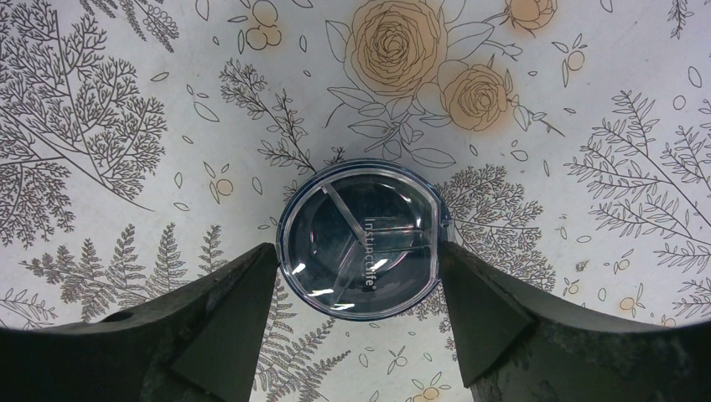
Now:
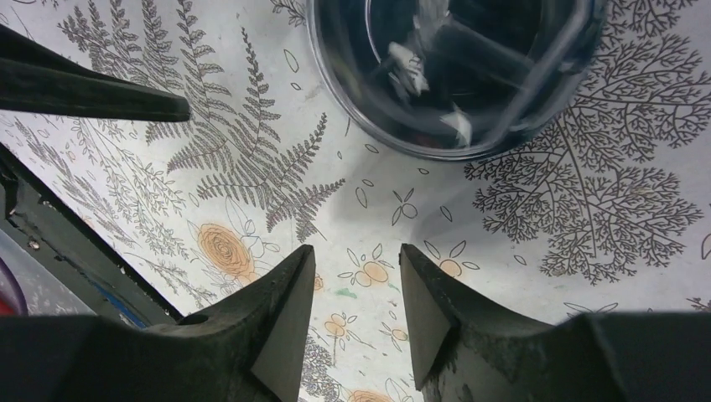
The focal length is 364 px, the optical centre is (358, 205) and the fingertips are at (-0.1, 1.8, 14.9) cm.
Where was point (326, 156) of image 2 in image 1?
[335, 336]
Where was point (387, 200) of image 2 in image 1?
[384, 357]
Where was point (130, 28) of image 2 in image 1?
[136, 261]
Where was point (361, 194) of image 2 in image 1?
[364, 358]
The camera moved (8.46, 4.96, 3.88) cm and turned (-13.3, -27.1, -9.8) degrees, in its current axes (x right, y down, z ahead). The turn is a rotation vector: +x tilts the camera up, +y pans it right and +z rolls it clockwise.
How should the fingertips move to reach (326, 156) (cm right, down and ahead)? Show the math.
Same point in image 1: (335, 336)
Lens distortion: small
With the camera's turn undone = (335, 336) rotated by (13.3, 27.1, 9.8) degrees = (496, 261)
Parallax in x = 496 − 326 = 170 px
Pixels from centre = 496 − 358 = 138 px
Depth = (focal length × move right − pixels from centre × move ahead) ÷ parallax = (364 × 8.46 − 138 × 3.88) ÷ 170 = (3079.44 − 535.44) ÷ 170 = 2544 ÷ 170 = 15.0 cm
Right of the camera = (x − centre x) × depth ÷ focal length = (326 − 358) × 15.0 ÷ 364 = -1.3 cm
Down from the camera = (y − centre y) × depth ÷ focal length = (156 − 205) × 15.0 ÷ 364 = -2.0 cm
From the fingertips = (right, down, depth) − fingertips = (-1.3, -2.0, 15.0) − (-0.1, 1.8, 14.9) = (-1.2, -3.8, 0.1) cm
Is that point where the fingertips would close? no
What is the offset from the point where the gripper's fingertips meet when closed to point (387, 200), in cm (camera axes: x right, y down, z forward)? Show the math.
Same point in image 1: (384, 357)
Lens distortion: small
With the camera's turn undone = (384, 357) rotated by (13.3, 27.1, 9.8) degrees = (546, 296)
Parallax in x = 546 − 387 = 159 px
Pixels from centre = 546 − 358 = 188 px
Depth = (focal length × move right − pixels from centre × move ahead) ÷ parallax = (364 × 8.46 − 188 × 3.88) ÷ 159 = (3079.44 − 729.44) ÷ 159 = 2350 ÷ 159 = 14.8 cm
Right of the camera = (x − centre x) × depth ÷ focal length = (387 − 358) × 14.8 ÷ 364 = 1.2 cm
Down from the camera = (y − centre y) × depth ÷ focal length = (200 − 205) × 14.8 ÷ 364 = -0.2 cm
From the fingertips = (right, down, depth) − fingertips = (1.2, -0.2, 14.8) − (-0.1, 1.8, 14.9) = (1.3, -2.0, -0.1) cm
Is that point where the fingertips would close? maybe
